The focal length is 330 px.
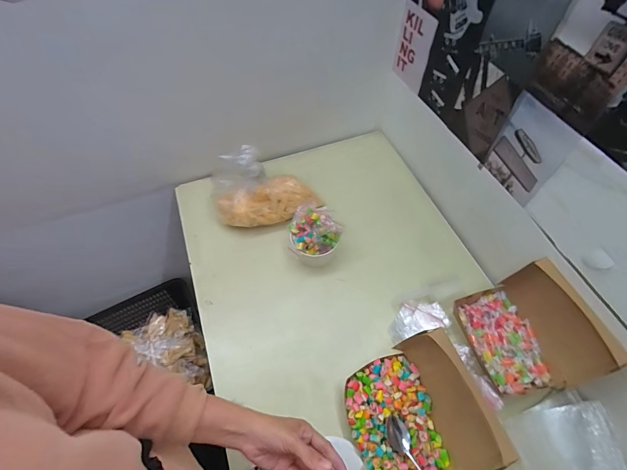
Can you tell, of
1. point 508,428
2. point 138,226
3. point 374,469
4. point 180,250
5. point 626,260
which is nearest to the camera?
point 626,260

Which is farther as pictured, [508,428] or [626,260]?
[508,428]

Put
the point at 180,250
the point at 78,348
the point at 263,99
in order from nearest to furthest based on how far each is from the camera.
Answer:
the point at 78,348 → the point at 263,99 → the point at 180,250

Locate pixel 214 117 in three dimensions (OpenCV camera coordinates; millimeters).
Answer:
(-237, -281, 788)

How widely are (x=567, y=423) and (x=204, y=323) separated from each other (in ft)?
2.155

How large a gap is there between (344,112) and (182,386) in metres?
0.778

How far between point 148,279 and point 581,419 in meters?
1.172

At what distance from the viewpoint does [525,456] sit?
526 millimetres

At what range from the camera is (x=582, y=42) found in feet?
1.333

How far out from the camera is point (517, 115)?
51.9cm

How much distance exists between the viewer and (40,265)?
94.9 centimetres

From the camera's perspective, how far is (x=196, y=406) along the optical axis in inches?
16.05

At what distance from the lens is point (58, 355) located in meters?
0.319

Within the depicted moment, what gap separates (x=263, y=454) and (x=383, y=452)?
0.644 ft

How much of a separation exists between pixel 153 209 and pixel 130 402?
68.0 centimetres

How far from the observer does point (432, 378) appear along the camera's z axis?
0.562 meters

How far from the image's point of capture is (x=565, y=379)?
543 mm

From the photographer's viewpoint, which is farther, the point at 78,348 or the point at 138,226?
the point at 138,226

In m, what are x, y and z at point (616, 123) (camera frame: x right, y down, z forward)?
(0.369, -0.136, 0.402)

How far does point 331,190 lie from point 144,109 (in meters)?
0.477

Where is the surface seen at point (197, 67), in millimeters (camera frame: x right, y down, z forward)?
(-243, -352, 695)

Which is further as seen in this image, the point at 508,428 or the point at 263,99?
the point at 263,99

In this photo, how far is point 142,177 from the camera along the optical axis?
0.863 meters
